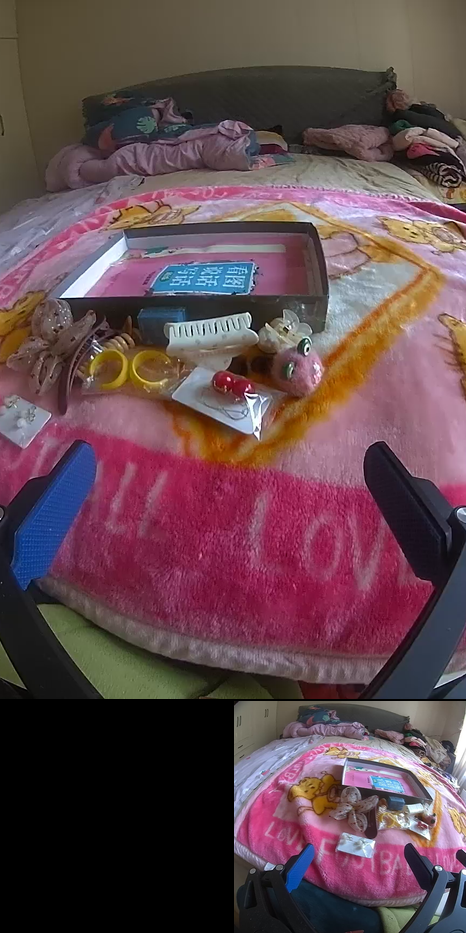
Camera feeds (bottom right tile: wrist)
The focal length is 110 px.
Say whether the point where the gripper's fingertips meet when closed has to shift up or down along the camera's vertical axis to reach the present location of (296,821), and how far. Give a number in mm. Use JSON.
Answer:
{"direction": "up", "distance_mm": 21}

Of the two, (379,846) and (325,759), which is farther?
(325,759)

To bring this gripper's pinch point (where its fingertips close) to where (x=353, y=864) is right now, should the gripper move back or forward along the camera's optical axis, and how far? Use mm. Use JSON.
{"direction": "forward", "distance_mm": 60}

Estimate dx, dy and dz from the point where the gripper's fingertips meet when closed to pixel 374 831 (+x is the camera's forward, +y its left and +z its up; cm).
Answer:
(9.6, -4.1, 0.2)

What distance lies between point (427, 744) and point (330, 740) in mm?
1580

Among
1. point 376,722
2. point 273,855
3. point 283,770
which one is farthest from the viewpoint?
point 376,722

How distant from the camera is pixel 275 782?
1.067ft

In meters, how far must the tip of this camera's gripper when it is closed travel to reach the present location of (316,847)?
0.100

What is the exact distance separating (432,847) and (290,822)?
0.363 metres

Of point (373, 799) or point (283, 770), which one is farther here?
point (283, 770)

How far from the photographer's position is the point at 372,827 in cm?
23.0

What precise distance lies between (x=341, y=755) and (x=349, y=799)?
39.5cm

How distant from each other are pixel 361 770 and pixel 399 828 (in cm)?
29.1

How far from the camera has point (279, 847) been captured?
0.192m

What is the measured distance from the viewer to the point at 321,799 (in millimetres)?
276

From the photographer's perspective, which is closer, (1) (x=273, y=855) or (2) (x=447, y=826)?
(1) (x=273, y=855)

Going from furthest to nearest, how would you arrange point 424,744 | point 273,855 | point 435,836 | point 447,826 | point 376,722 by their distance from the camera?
point 376,722 → point 424,744 → point 447,826 → point 435,836 → point 273,855

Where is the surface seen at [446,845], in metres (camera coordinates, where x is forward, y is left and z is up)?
(0.224, -0.280, -0.088)

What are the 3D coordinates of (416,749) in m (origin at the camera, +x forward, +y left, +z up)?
(1.227, -1.010, 1.041)

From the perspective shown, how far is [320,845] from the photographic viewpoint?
0.200 m

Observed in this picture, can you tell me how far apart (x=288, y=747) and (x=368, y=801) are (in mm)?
888

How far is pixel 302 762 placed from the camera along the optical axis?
16.54 inches

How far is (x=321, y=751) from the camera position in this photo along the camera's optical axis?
54.5 cm

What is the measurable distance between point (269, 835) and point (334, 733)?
1.377m

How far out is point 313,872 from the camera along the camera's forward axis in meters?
0.180

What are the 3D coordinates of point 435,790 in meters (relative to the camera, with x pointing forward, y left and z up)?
(0.428, -0.438, 0.138)

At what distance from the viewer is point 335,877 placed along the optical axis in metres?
0.180
